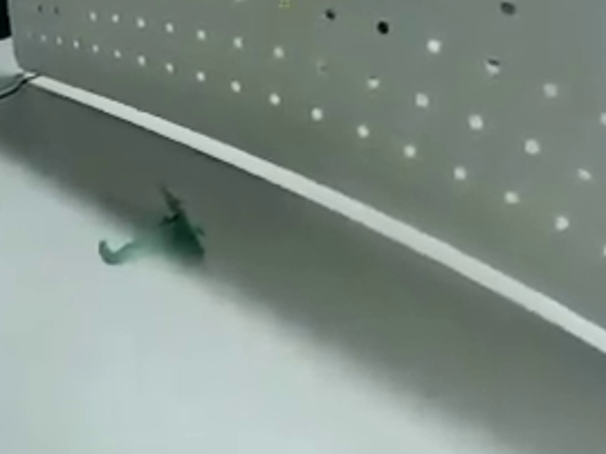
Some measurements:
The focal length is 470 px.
the point at (x=265, y=10) z-depth (cm): 22
distance between the loose green hook at (x=189, y=239) and the point at (x=88, y=192) (cm): 7
range to the point at (x=400, y=392) (cm): 17
distance camera to the point at (x=243, y=37) (cm): 23
estimated depth of the loose green hook at (x=189, y=239) (cm): 22
distance from the point at (x=203, y=23) to the point at (x=346, y=434) (cm): 22
farther of the point at (x=88, y=192) and the point at (x=346, y=434): point at (x=88, y=192)
the point at (x=203, y=23) z-depth (cm): 24
